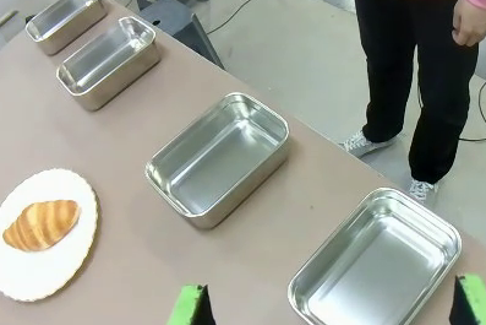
From the middle of the image, which direction, left or right, should a sideways sweep go so that it reaches the border having never met the white plate at pixel (23, 276)?
Answer: right
Suppose the picture is rotated 270 degrees clockwise. Is the white plate at pixel (23, 276) then in the bottom or top half?
Answer: bottom
